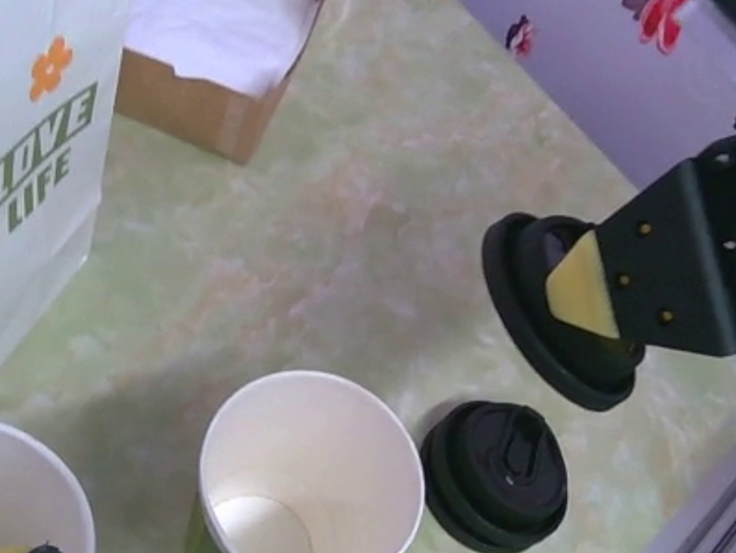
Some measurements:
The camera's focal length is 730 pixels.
Input: If the paper cup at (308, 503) is dragged toward the black lid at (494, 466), which side of the paper cup leads, left or right?
Output: right
Input: Counting sideways only, which of the paper cup or the black lid sits farther from the right side of the frame?
Output: the paper cup
